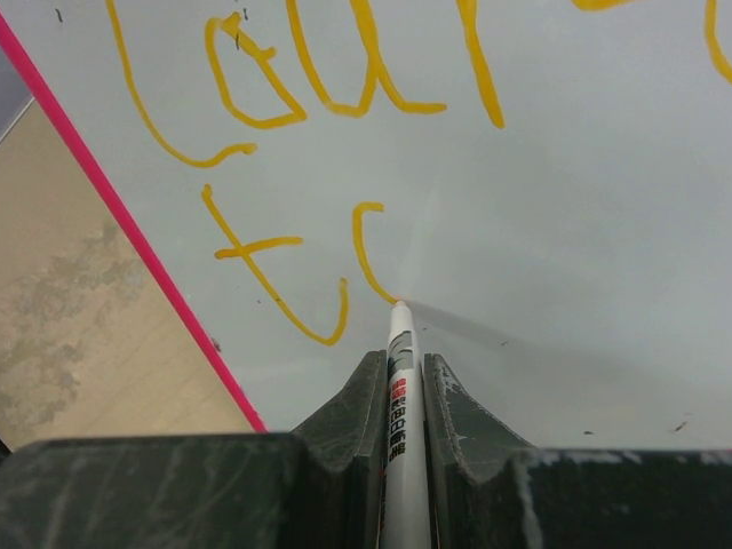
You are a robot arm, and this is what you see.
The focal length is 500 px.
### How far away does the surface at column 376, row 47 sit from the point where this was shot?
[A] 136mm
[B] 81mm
A

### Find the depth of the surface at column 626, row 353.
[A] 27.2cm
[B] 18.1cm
B

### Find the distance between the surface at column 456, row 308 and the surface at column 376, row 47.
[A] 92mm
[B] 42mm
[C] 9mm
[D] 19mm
A

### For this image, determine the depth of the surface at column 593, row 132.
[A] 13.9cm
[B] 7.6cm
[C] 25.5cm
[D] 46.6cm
A

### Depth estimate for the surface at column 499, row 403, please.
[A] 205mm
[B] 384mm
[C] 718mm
A

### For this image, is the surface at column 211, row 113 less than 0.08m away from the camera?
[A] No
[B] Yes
A

